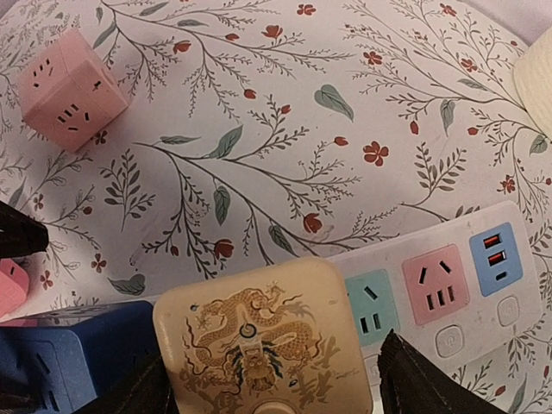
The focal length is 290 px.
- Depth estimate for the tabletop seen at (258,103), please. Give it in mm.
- Approx. 188 mm.
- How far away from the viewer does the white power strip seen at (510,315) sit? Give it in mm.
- Approx. 119 mm.
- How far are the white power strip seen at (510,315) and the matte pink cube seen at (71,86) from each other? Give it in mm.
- Approx. 290 mm.
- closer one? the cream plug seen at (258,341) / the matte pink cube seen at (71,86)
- The cream plug.
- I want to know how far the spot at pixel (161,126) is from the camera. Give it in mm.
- Approx. 188 mm.
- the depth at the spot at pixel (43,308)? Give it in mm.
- Approx. 160 mm.
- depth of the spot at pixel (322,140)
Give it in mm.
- Approx. 180 mm.
